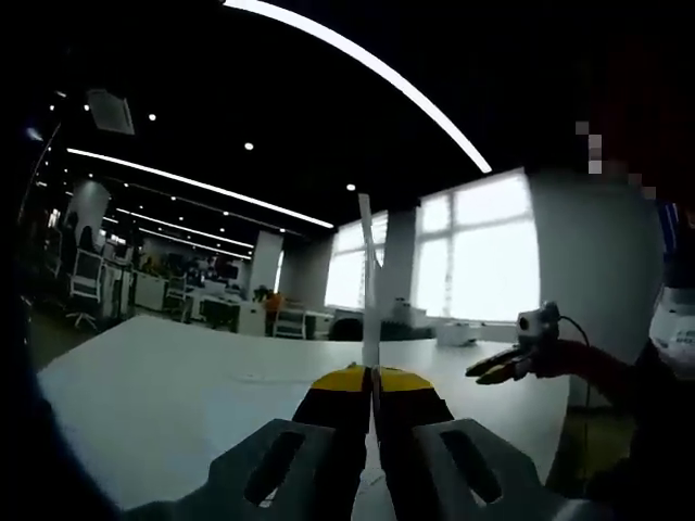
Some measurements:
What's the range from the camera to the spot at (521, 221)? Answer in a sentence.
It's 7.2 ft away.
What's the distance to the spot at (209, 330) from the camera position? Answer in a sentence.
The depth is 2.7 ft.
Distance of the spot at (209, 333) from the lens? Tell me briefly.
2.5 ft from the camera.
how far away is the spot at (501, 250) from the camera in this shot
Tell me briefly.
7.7 ft.
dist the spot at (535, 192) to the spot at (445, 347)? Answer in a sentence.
My estimate is 7.4 ft.
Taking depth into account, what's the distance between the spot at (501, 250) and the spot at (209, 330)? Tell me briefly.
Around 9.4 ft.
